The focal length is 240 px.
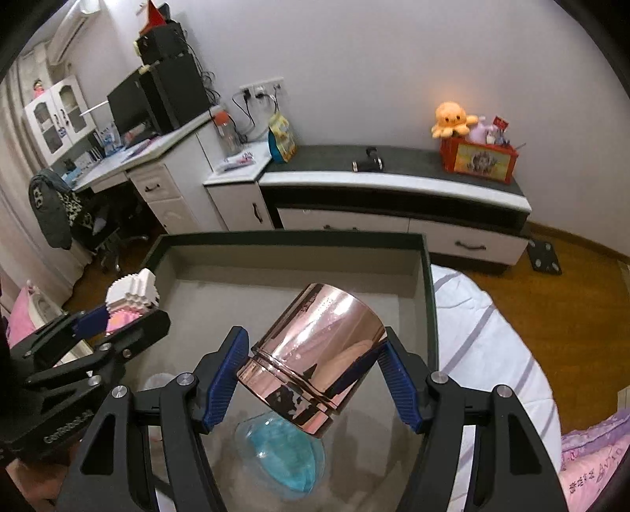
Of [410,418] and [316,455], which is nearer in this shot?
[410,418]

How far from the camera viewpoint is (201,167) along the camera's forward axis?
1.02m

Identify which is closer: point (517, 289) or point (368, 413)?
point (368, 413)

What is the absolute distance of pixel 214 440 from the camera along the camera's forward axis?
0.506 feet

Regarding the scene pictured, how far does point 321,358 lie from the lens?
0.08 metres

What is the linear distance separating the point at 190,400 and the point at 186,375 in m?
0.01

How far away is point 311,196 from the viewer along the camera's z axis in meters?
0.98

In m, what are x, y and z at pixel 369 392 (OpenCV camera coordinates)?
(0.045, 0.093, 0.165)

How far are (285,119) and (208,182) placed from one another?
1.582 feet

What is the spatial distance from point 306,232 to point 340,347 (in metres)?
0.14

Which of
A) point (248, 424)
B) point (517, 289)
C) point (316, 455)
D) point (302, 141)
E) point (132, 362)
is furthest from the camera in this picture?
point (302, 141)

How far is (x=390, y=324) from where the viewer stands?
0.20m

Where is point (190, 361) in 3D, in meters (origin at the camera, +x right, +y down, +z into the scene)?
(-0.116, 0.088, 0.203)

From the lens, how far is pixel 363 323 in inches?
3.58

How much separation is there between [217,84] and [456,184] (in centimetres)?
125.9

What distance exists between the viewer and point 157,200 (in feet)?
3.24

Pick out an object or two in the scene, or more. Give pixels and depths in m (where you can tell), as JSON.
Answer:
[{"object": "white desk", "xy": [158, 177], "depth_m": 0.861}, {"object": "tilted rose-gold metal cup", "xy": [315, 355], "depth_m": 0.081}, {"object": "low dark-topped cabinet", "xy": [394, 177], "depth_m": 0.851}, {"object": "red box", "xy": [478, 158], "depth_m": 0.731}, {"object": "clear blue-tinted case", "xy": [282, 453]}, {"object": "orange plush octopus", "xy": [451, 118], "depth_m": 0.688}]

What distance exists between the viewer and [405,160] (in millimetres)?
924
